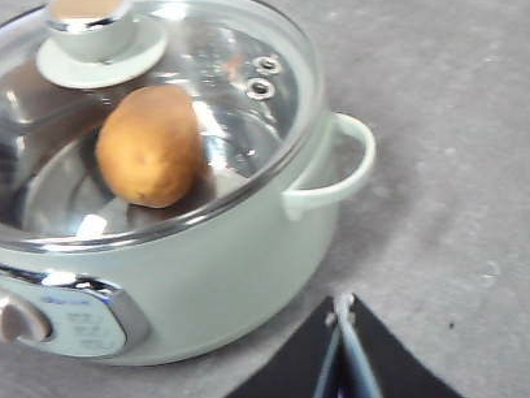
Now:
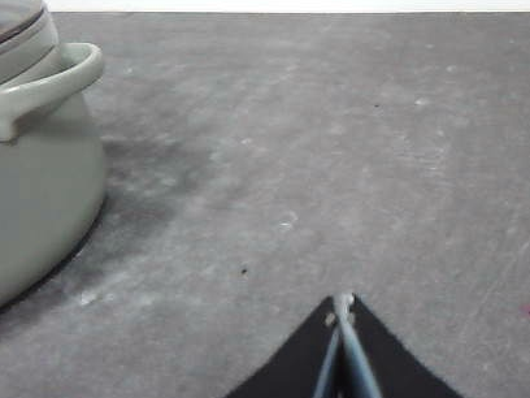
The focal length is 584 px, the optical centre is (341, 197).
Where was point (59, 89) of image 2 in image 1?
[345, 192]
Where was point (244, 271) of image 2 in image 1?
[451, 325]
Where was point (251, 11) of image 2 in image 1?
out of view
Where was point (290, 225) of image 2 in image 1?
[492, 279]
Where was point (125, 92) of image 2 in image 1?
[330, 51]
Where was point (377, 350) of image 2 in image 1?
on the gripper
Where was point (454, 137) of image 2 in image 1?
out of view
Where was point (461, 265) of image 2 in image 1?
out of view
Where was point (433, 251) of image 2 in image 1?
out of view
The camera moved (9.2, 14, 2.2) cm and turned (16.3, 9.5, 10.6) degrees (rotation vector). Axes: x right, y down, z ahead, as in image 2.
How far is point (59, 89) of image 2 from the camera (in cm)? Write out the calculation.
In image 1: (345, 192)
Lens distortion: small
Corrected for the turn = (345, 192) rotated by (-16.3, -9.5, -10.6) degrees = (260, 371)
Disparity in y = 371 − 89 = 282 px
Pixels from centre = 371 − 197 = 174 px
Depth = (focal length × move down − pixels from centre × move ahead) ÷ disparity = (584 × 14 − 174 × 2.2) ÷ 282 = (8176 − 382.8) ÷ 282 = 7793.2 ÷ 282 = 27.6 cm
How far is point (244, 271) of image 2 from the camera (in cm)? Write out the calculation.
In image 1: (451, 325)
Lens distortion: small
Corrected for the turn = (451, 325) rotated by (-16.3, -9.5, -10.6) degrees = (399, 494)
Disparity in y = 494 − 271 = 223 px
Pixels from centre = 494 − 197 = 297 px
Depth = (focal length × move down − pixels from centre × move ahead) ÷ disparity = (584 × 14 − 297 × 2.2) ÷ 223 = (8176 − 653.4) ÷ 223 = 7522.6 ÷ 223 = 33.7 cm
